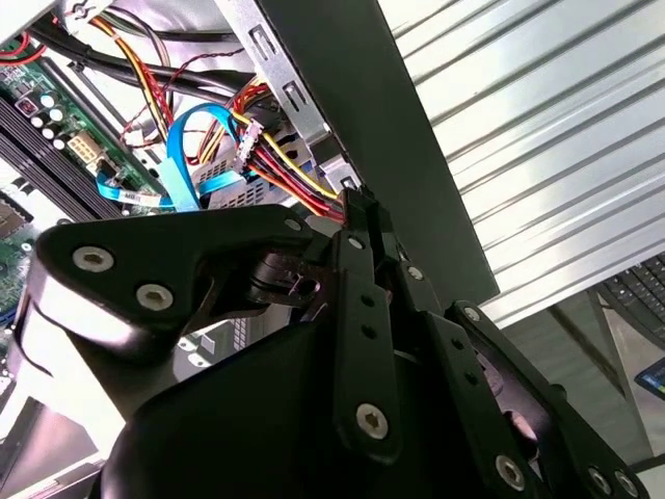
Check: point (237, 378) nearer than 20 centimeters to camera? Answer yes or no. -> yes
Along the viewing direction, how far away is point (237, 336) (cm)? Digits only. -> 29.1
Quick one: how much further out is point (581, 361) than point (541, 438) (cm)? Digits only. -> 137.0
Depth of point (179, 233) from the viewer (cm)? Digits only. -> 8.8
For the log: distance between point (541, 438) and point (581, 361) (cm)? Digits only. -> 165.3
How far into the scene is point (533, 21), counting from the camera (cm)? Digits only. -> 32.1
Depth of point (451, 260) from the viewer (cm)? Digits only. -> 21.4
